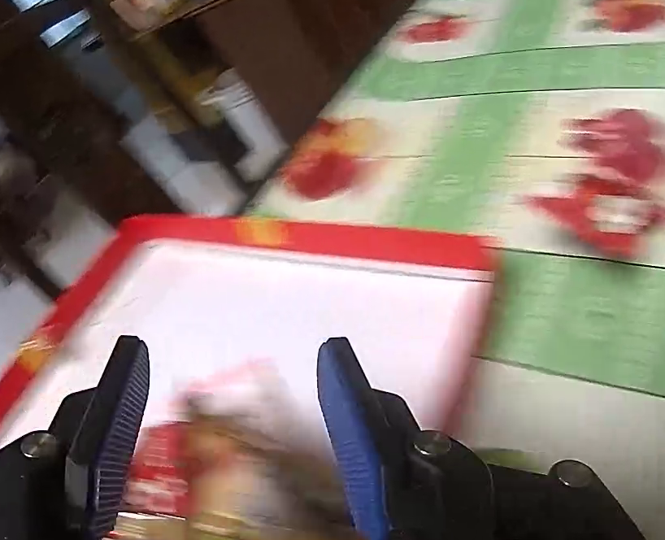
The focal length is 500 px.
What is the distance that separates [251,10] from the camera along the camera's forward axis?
4.572 ft

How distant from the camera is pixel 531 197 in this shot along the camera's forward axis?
0.25m

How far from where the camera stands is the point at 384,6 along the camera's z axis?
135.9 cm

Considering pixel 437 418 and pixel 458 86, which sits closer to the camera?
pixel 437 418

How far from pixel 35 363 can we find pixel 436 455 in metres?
0.30

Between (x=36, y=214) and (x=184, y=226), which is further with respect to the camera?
(x=36, y=214)

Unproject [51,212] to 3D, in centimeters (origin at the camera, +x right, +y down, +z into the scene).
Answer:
(-198.3, -38.5, 314.2)

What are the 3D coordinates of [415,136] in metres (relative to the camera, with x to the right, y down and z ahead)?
(0.059, -0.089, 0.333)

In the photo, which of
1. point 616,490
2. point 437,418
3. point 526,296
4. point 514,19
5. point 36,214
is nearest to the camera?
point 616,490

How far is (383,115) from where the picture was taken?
0.37 m

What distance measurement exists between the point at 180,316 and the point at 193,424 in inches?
5.26

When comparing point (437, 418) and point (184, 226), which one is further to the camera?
point (184, 226)

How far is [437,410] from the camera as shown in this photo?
0.19m

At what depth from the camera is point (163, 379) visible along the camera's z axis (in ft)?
0.83

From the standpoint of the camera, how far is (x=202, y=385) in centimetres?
24.3

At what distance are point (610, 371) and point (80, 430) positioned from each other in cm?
17.7

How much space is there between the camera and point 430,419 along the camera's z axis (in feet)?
0.61

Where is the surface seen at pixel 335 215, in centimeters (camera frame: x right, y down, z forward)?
(0.2, -3.3, 31.2)

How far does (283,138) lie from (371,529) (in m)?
1.88

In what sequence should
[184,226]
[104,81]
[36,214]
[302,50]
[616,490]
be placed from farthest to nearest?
[104,81] → [36,214] → [302,50] → [184,226] → [616,490]

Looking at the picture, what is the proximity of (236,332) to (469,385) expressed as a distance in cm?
12.6

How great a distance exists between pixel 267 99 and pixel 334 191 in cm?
151.8

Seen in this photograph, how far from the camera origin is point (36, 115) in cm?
57.6
